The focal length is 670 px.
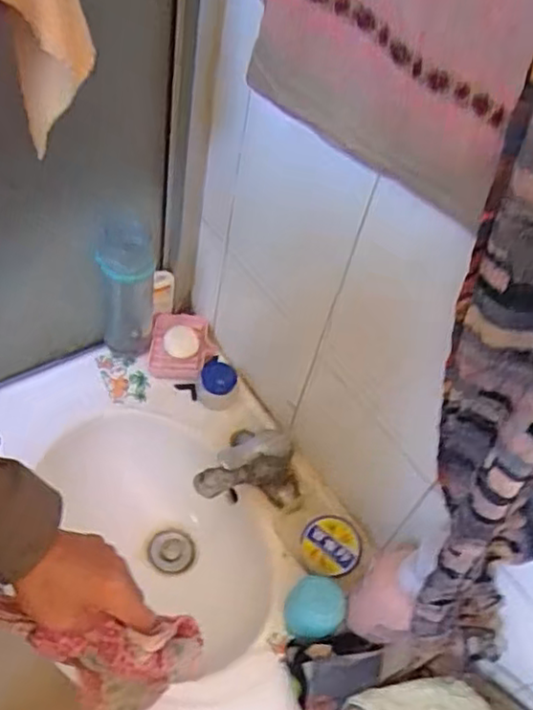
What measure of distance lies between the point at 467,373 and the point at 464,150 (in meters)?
0.177

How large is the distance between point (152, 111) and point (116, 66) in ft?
0.241

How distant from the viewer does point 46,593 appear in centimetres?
48.1

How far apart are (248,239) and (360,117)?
1.125 ft

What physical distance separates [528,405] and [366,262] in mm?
280

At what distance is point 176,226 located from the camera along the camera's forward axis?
96.7 centimetres

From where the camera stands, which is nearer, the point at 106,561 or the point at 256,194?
the point at 106,561

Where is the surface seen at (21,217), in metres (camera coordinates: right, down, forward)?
(-0.282, -0.157, 0.762)

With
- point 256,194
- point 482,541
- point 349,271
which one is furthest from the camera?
point 256,194

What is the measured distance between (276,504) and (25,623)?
0.387 m

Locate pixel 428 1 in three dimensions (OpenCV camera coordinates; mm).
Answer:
(141, -314, 657)

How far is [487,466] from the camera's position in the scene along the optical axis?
525 mm

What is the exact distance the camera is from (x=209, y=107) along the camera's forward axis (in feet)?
2.763

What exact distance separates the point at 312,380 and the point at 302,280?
12.6 cm

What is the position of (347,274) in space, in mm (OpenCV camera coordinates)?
(84, -84, 748)

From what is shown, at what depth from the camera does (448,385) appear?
60.9 cm

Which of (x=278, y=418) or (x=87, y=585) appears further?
(x=278, y=418)

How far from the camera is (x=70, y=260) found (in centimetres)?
82.5

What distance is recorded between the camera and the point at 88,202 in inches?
31.07

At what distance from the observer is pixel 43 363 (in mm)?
923

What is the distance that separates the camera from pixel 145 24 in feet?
2.759

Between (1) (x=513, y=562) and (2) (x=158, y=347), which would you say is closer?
(1) (x=513, y=562)

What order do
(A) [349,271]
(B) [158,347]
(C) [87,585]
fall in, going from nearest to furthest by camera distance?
(C) [87,585], (A) [349,271], (B) [158,347]
